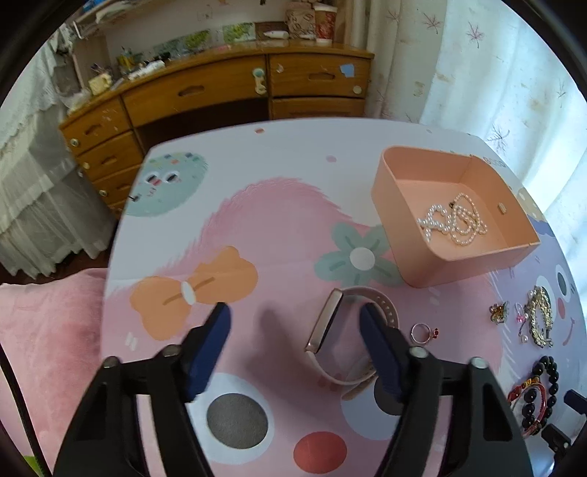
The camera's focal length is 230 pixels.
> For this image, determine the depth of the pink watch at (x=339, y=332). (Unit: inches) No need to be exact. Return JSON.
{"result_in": 6}
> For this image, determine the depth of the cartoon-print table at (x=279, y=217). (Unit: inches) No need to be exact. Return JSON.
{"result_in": 8}
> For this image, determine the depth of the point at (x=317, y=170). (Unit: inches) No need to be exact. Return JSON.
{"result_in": 9}
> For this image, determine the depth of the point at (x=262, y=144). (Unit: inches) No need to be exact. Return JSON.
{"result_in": 10}
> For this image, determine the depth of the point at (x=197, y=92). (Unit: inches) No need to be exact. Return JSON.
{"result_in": 21}
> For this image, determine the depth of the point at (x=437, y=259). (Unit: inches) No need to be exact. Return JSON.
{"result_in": 5}
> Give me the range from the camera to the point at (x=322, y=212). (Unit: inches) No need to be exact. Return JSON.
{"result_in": 8}
